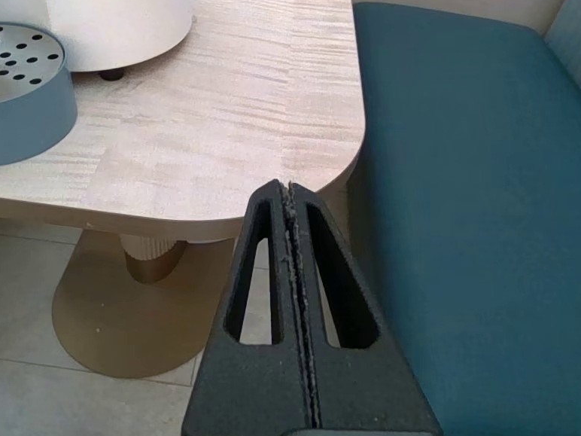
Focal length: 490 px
the surface at column 118, row 192 depth estimate: 32.4 cm
the surface at column 205, row 275 compared to the surface at column 1, row 345, nearer: The surface at column 1, row 345
the surface at column 530, row 15 depth: 145.1 cm
the surface at column 549, row 347 camera distance: 64.8 cm
